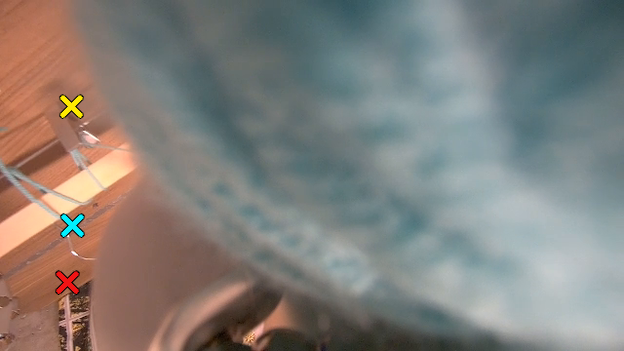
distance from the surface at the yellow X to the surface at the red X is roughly 73.0cm
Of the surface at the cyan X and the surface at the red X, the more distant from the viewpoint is the surface at the red X.
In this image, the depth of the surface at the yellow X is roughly 28.2cm.
